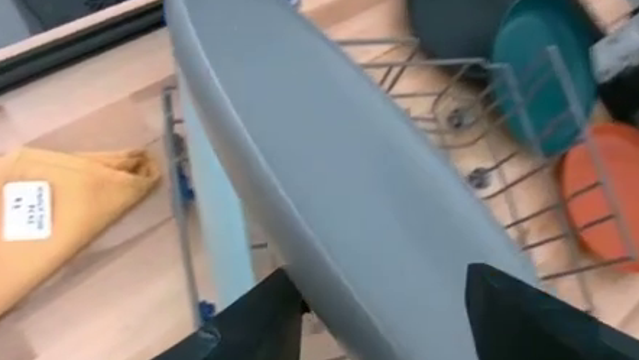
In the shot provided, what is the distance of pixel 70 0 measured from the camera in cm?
69.9

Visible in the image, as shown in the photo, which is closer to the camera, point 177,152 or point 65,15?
point 177,152

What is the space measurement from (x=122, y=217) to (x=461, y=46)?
1.463 feet

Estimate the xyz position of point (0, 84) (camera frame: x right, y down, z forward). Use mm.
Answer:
(-292, -87, 445)

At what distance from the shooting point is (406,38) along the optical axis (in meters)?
0.58

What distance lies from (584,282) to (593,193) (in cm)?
11.9

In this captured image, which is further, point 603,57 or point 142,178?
point 603,57

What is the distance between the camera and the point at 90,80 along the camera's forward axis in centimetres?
47.4

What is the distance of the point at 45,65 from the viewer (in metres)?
0.46

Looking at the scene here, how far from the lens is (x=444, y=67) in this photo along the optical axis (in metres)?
0.59

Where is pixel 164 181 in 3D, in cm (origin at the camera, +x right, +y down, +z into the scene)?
(-15.1, 0.2, 46.4)

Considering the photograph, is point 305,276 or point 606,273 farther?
point 606,273

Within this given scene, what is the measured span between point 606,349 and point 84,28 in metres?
0.52

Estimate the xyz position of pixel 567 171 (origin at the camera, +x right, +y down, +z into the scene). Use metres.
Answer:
(0.314, -0.011, 0.578)

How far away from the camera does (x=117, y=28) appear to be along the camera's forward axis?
0.48 metres

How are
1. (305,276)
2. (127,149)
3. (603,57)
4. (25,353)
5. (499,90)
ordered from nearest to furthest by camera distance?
(305,276) < (25,353) < (127,149) < (499,90) < (603,57)

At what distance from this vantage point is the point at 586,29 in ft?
2.02

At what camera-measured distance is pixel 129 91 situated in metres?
0.48

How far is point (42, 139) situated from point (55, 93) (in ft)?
0.16

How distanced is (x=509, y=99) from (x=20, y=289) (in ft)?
1.75

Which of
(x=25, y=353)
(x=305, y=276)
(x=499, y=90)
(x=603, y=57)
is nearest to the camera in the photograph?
(x=305, y=276)

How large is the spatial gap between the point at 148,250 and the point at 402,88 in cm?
33.7

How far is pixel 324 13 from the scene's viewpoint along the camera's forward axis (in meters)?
0.57
